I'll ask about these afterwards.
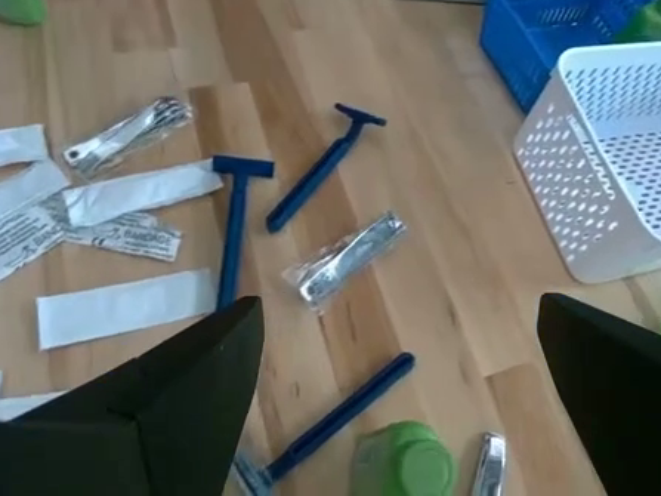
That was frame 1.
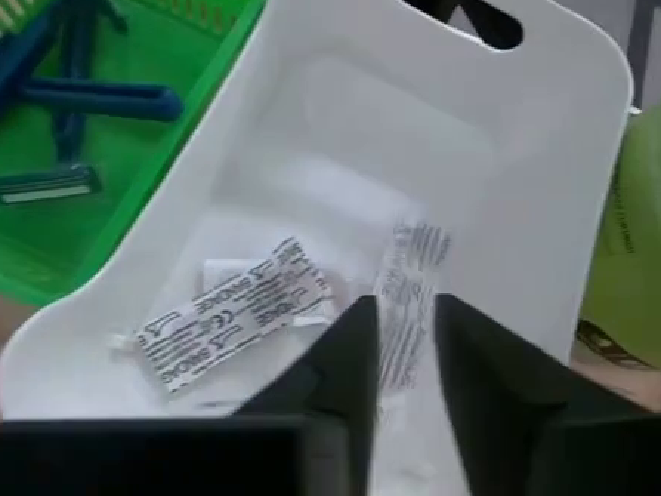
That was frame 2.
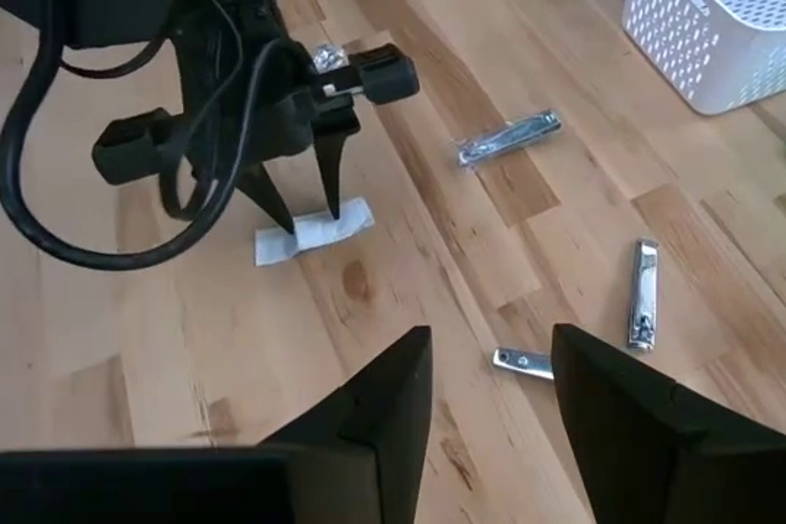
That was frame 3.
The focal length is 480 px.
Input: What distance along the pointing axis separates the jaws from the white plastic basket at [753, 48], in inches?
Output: 9.2
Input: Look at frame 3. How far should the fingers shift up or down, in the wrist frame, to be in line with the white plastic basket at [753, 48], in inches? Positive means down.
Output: -3.0
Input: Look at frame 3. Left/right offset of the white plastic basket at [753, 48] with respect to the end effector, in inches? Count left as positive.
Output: -7.1
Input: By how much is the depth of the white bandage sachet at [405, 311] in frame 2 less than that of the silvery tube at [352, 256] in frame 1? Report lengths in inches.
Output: 3.5
